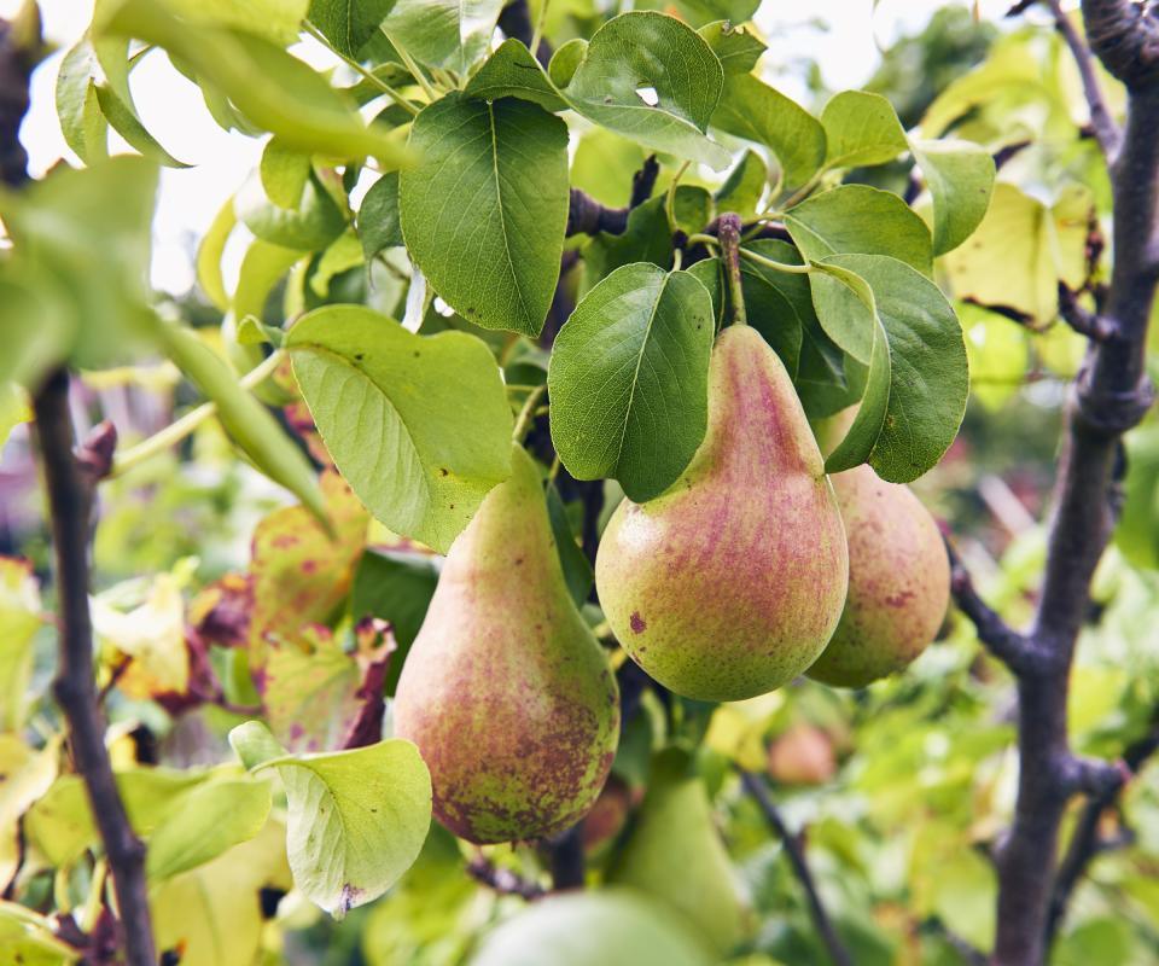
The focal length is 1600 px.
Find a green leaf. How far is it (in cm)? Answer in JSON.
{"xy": [405, 417], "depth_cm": 44.1}
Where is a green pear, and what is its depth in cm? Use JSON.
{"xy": [510, 678], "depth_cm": 48.4}
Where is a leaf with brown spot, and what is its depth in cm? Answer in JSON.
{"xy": [303, 566], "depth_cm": 60.0}
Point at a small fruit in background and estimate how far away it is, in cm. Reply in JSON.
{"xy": [802, 756], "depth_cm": 113.5}
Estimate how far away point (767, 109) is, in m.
0.520
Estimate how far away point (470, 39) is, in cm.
46.7
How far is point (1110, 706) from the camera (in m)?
0.920
